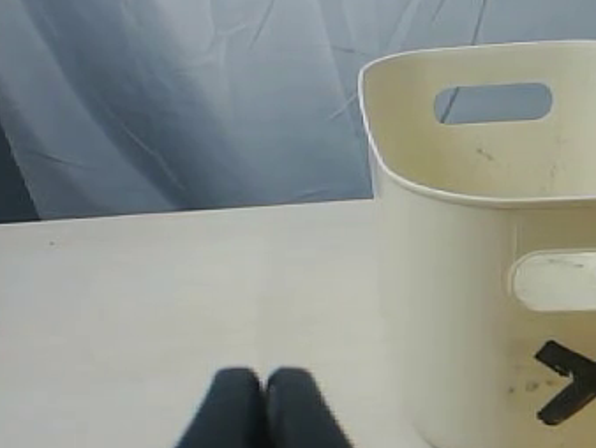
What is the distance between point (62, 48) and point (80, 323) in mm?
423

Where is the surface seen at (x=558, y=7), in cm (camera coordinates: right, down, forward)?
(25.4, -21.2, 86.2)

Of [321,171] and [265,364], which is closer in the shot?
[265,364]

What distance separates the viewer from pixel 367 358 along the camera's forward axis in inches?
20.43

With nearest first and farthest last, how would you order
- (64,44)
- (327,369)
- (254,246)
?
(327,369), (254,246), (64,44)

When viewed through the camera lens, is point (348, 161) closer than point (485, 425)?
No

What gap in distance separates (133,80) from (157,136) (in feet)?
0.217

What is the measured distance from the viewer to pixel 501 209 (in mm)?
354

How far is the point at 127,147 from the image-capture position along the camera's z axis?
0.939 metres

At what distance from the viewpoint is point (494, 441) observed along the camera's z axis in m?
0.415

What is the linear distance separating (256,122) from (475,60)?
0.372 m

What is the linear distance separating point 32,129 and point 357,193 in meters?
0.363

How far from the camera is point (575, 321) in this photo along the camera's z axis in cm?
38.2

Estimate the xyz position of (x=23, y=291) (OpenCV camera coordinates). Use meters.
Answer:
(-0.197, 0.049, 0.619)

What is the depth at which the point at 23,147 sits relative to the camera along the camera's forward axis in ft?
3.136

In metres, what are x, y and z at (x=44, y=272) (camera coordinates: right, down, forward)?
(-0.190, 0.036, 0.645)

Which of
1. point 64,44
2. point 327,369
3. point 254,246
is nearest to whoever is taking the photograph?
point 327,369

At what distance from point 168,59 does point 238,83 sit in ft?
0.254

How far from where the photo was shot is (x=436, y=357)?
410 mm

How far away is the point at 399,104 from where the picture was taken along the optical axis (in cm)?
56.7

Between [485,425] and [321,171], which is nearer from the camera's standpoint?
[485,425]

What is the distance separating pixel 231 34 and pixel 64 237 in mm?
297

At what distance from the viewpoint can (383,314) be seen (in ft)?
1.848
